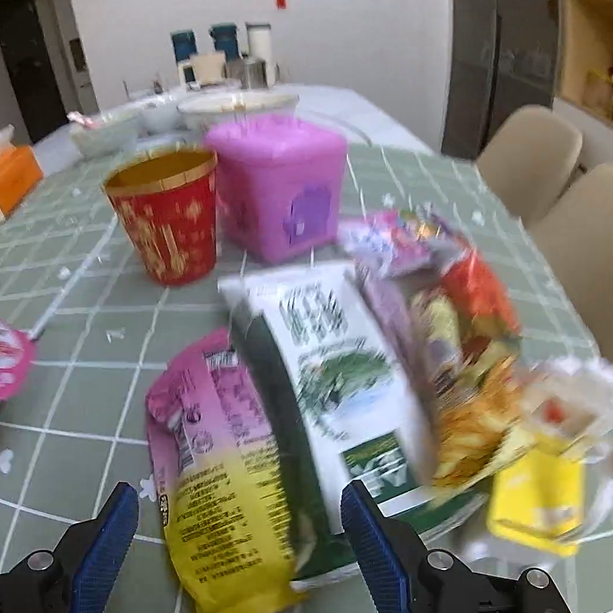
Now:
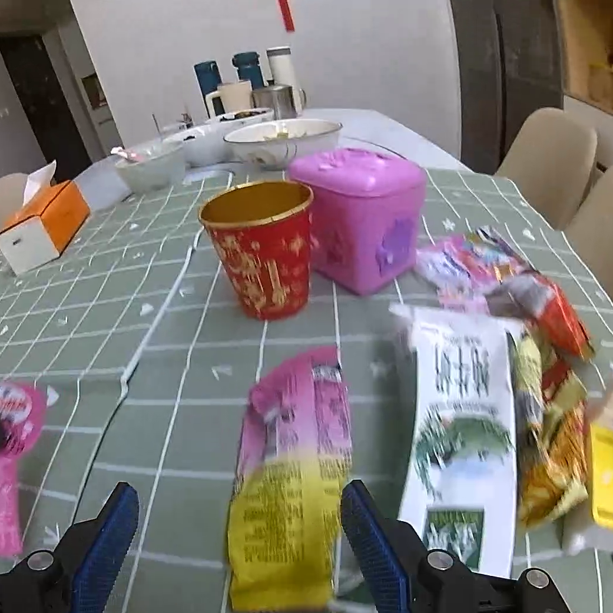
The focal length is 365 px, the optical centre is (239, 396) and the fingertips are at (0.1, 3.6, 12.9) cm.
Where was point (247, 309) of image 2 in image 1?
[150, 275]
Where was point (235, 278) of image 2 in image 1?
[136, 243]
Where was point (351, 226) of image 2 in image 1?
[256, 194]
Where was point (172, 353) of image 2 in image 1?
[75, 316]
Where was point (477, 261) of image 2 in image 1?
[407, 238]
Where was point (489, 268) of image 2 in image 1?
[418, 245]
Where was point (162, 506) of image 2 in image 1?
[46, 464]
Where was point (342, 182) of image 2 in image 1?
[249, 149]
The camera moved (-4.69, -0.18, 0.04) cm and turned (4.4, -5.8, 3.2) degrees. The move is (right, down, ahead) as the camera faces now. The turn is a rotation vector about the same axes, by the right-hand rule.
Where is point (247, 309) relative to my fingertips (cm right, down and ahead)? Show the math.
In image 1: (150, 275)
Lens distortion: too large to triangulate
Depth by eye: about 25.5 cm
Right of the camera = (x - centre x) * depth / focal length = (247 - 239) * 25.5 / 365 = 0.6 cm
Down from the camera = (y - centre y) * depth / focal length = (309 - 396) * 25.5 / 365 = -6.1 cm
Offset = (right, down, depth) - fingertips = (0.6, -6.1, 25.5) - (0.1, 3.6, 12.9) = (0.5, -9.7, 12.6) cm
Between the fingers? no
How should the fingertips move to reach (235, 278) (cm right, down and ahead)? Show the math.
In image 1: (136, 243)
Lens distortion: too large to triangulate
Depth by eye: about 22.9 cm
Right of the camera: about -0.3 cm
Down from the camera: about -7.7 cm
Offset = (right, down, depth) - fingertips = (-0.3, -7.7, 22.9) - (0.1, 3.6, 12.9) = (-0.4, -11.3, 10.0) cm
Between the fingers? no
